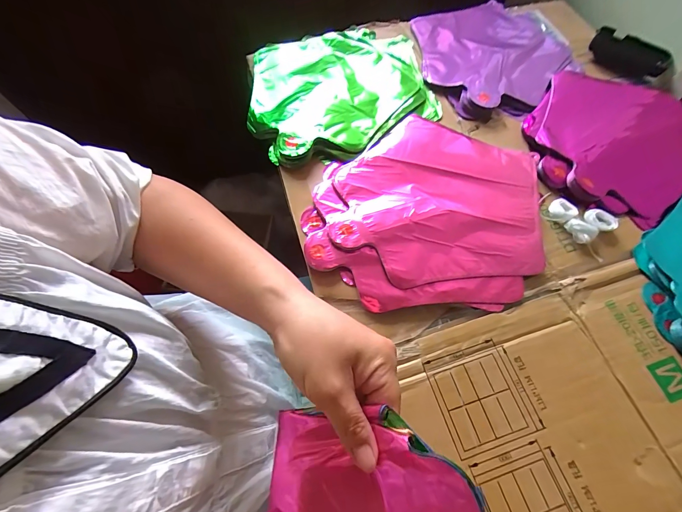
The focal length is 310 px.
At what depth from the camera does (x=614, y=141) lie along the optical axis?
0.415 m

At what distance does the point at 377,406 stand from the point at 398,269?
0.497 ft

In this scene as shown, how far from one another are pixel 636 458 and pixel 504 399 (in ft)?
0.364

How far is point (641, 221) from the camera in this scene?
0.375 metres

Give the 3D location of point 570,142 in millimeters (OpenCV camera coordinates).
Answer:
(299, -148, 410)

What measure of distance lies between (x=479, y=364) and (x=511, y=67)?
0.451 m

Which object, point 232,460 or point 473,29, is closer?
point 232,460

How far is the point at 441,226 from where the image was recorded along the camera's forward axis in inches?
13.66

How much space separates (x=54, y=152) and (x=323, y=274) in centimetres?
23.2

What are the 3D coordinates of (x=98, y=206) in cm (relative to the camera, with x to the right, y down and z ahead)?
(-17.3, -3.5, 22.3)

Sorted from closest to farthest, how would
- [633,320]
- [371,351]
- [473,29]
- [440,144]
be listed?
1. [371,351]
2. [633,320]
3. [440,144]
4. [473,29]

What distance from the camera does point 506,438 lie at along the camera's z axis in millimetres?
272

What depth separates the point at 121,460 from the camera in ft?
0.565

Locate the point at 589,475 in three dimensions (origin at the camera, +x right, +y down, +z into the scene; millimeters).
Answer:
(206, 182, 260)

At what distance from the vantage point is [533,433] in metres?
0.273

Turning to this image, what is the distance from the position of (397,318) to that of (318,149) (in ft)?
0.745

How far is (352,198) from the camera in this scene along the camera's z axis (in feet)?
1.180

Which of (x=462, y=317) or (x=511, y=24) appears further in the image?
(x=511, y=24)

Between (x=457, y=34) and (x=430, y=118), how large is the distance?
0.226m

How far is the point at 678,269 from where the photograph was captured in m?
0.337

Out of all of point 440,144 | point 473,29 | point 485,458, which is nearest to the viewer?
point 485,458

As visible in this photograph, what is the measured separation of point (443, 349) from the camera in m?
0.304
